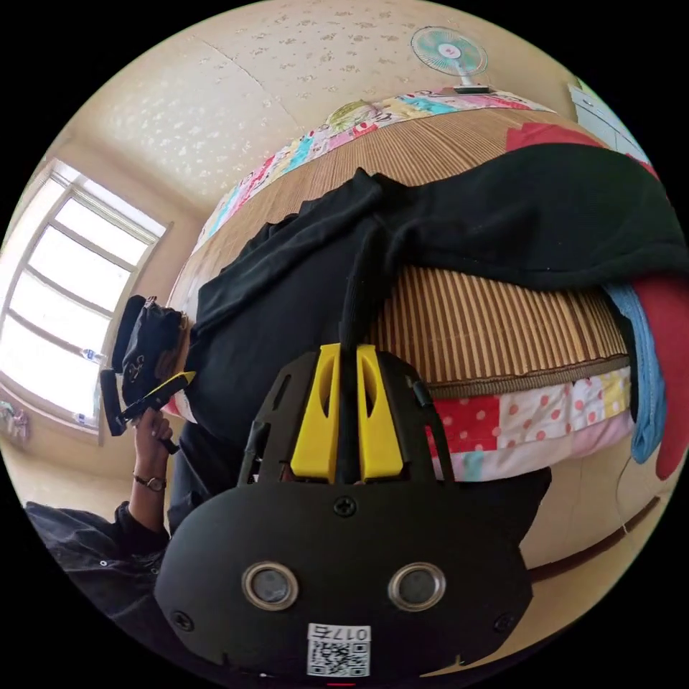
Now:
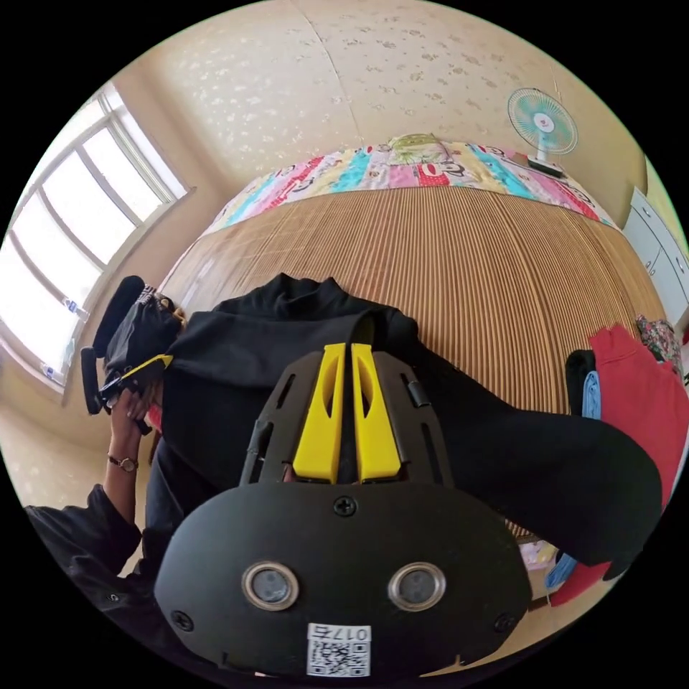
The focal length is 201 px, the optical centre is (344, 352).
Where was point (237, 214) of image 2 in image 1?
[214, 227]
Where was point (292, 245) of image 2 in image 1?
[256, 222]
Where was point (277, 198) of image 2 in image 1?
[243, 200]
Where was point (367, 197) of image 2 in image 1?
[311, 165]
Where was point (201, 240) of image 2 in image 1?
[189, 260]
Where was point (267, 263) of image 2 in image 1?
[239, 243]
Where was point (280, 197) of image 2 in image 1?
[245, 198]
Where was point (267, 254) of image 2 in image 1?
[239, 238]
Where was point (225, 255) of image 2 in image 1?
[209, 257]
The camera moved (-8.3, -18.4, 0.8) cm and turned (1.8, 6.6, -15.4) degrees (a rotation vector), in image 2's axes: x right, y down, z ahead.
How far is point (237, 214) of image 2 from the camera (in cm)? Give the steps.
In image 1: (214, 227)
Lens distortion: too large to triangulate
Estimated depth: about 95.1 cm
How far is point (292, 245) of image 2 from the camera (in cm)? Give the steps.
In image 1: (256, 222)
Lens distortion: too large to triangulate
Estimated depth: about 55.5 cm
